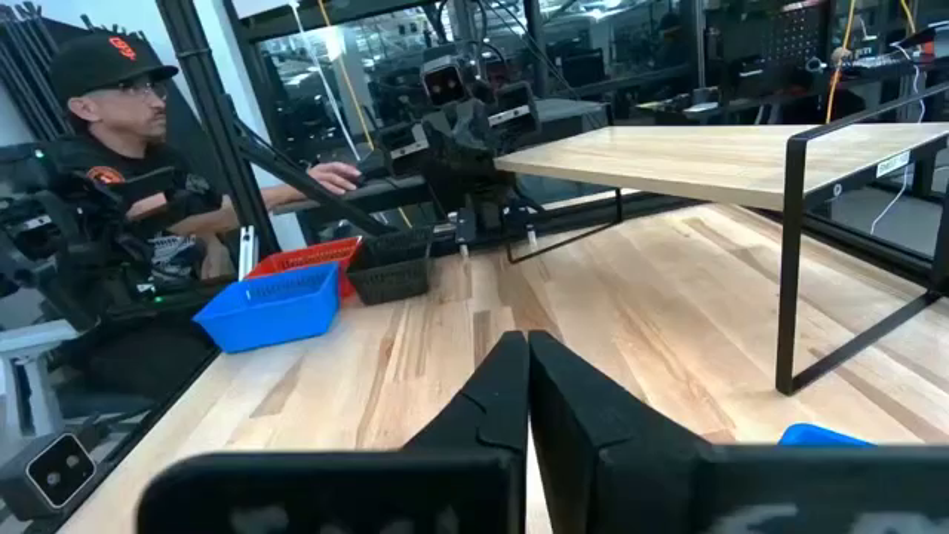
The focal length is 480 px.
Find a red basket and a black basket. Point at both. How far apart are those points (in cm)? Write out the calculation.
Red basket: pixel (288, 258), depth ≈ 73.2 cm
Black basket: pixel (387, 272), depth ≈ 61.6 cm
Gap across the image ≈ 17.6 cm
Depth gap = 73.2 − 61.6 = 11.6 cm
Distance = √(gap across the image² + depth gap²) = √(17.6² + 11.6²) = 21.1 cm
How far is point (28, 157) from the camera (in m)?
0.627
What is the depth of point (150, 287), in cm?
80.2
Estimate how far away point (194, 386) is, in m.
0.522
